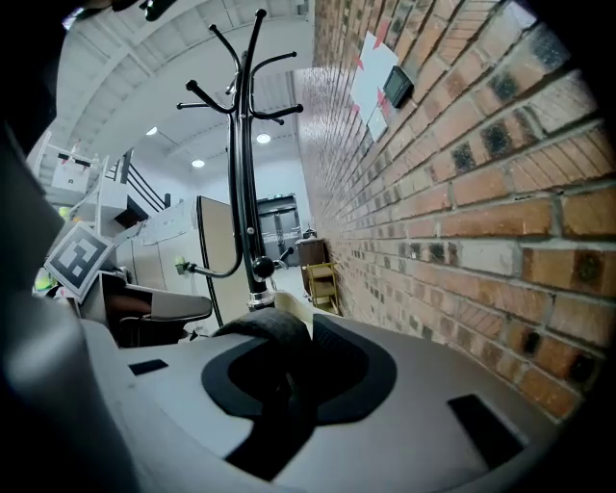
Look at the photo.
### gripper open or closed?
Looks mostly closed

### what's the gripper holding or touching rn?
It looks like it's touching a dark, curved piece between its fingers, but I can't tell what that is.

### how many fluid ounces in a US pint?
A US pint is 16 US fluid ounces.

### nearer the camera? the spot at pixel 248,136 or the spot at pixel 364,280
The spot at pixel 248,136 sits closer.

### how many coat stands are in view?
There is one coat stand, a black one.

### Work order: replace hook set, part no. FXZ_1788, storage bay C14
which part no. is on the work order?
The part number is FXZ_1788.

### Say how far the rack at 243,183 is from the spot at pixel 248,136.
About 10.8 cm.

